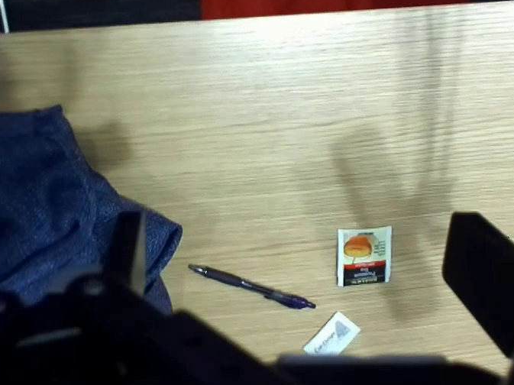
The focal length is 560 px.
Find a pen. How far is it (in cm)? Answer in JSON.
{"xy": [251, 287], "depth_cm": 58.5}
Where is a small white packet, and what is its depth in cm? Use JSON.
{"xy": [331, 333], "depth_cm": 61.1}
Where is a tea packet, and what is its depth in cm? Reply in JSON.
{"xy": [365, 255], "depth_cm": 59.2}
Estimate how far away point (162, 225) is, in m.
0.506
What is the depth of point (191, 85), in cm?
53.1
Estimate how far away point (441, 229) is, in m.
0.592
